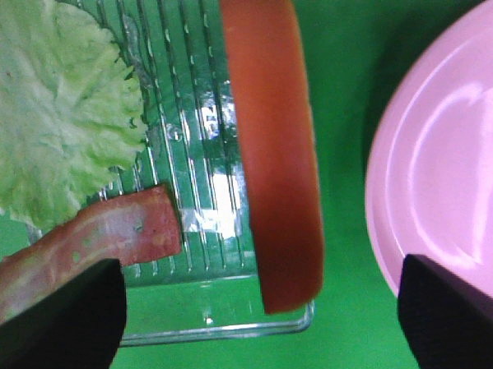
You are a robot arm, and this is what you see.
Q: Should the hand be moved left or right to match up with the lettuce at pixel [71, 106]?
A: Left
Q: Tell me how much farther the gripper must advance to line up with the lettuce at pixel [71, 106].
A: About 0.115 m
